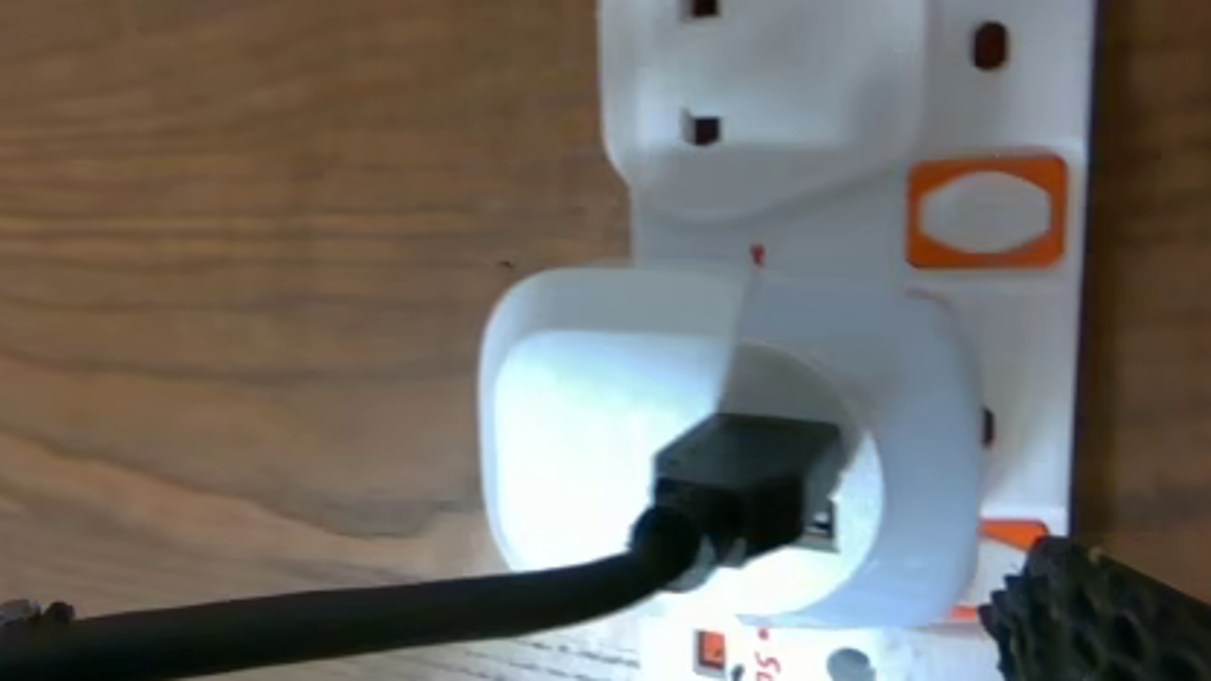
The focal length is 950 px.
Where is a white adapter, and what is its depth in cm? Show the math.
Position in the image: (848, 1)
Endpoints: (486, 332), (1076, 366)
Span in pixels = √((1076 − 486)² + (366 − 332)²) = 591 px
Physical span ≈ 8.5 cm
Distance from the camera = focal length × physical span ÷ span in pixels = 950 × 8.5 ÷ 591 = 13.7 cm
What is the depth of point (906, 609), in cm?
11.9
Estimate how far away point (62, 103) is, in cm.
24.3
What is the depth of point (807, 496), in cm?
9.8
